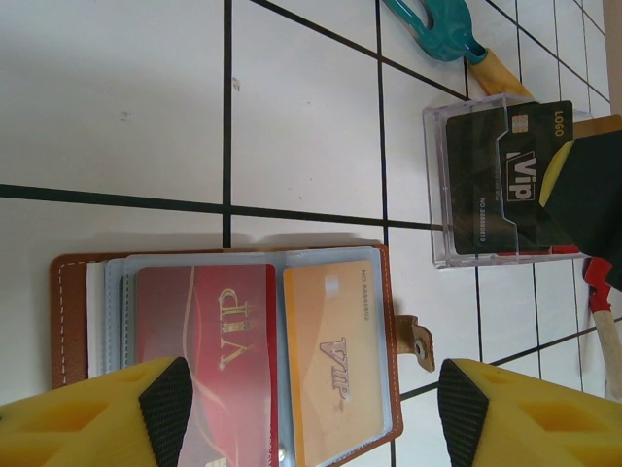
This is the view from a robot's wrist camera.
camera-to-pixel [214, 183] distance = 16cm.
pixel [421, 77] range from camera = 25cm.
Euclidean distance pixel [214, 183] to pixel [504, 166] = 17cm.
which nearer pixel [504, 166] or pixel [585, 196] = Pixel [585, 196].
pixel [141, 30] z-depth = 14cm.
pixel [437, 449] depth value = 24cm.
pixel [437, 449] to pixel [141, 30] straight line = 27cm.
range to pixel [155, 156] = 14cm.
